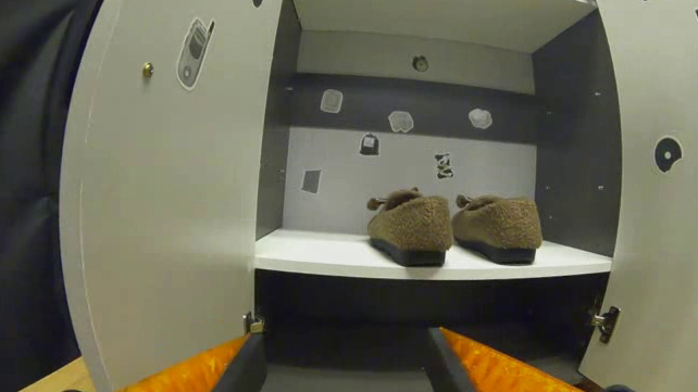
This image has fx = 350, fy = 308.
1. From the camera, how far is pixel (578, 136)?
Roughly 50.6 cm.
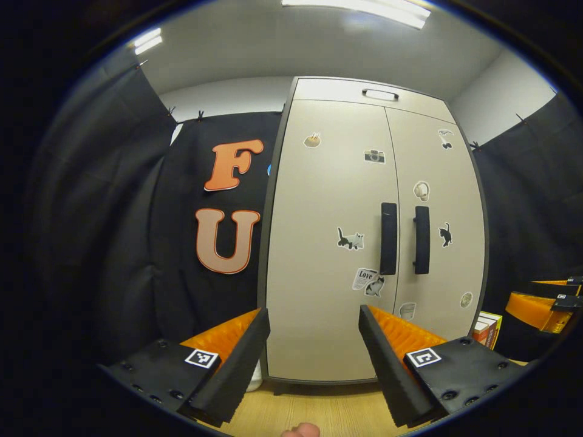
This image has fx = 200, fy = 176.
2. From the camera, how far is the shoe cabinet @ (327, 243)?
Roughly 35.2 cm.
